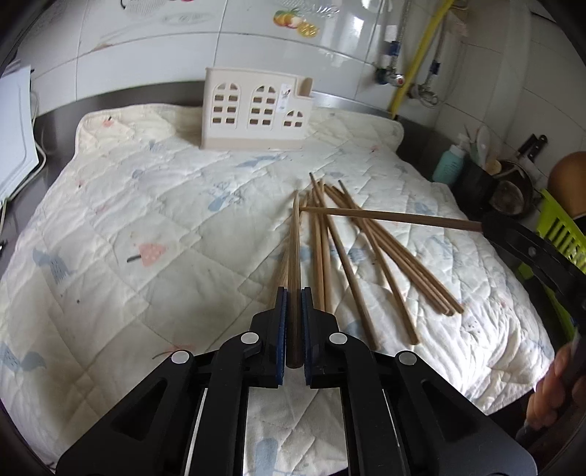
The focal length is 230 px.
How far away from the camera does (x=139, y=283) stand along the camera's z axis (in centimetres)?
14.6

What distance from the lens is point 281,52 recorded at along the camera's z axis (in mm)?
347

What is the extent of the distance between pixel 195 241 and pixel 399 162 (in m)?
0.520

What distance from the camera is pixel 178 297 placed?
0.149m

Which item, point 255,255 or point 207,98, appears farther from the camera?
point 207,98

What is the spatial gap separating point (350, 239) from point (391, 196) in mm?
161

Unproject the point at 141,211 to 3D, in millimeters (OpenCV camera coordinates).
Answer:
(-167, -27, 202)

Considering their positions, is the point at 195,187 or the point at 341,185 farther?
the point at 341,185

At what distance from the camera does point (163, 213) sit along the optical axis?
0.209m

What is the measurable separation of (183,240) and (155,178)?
0.132 metres

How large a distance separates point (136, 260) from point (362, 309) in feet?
0.643

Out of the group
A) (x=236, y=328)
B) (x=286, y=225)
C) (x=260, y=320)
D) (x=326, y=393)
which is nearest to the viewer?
(x=260, y=320)

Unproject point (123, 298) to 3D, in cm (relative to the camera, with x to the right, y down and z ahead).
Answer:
(-13.2, 4.8, 13.2)

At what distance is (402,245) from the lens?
0.245 meters

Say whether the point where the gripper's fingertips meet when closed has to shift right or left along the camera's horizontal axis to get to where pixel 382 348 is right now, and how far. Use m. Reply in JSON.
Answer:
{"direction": "right", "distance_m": 0.068}

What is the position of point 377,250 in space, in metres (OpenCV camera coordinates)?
(0.085, 0.014, 0.223)

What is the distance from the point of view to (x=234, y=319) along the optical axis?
14.9 centimetres

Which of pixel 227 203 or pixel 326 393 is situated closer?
pixel 326 393

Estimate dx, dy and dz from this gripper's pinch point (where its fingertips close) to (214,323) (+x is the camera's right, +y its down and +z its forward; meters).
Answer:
(-0.056, 0.026, 0.012)

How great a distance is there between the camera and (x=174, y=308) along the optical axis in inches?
5.57

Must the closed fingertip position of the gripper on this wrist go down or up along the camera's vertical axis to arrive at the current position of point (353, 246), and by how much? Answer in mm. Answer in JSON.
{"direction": "up", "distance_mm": 24}

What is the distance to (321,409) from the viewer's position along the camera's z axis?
111 millimetres

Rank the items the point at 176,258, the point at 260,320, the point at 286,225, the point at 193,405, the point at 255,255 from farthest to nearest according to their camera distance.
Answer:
the point at 286,225
the point at 255,255
the point at 176,258
the point at 260,320
the point at 193,405

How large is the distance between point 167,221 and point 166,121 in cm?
28.2

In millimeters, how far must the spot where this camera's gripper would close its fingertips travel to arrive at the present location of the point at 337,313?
59

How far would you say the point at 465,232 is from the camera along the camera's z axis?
325 mm

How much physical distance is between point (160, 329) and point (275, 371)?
0.107 m
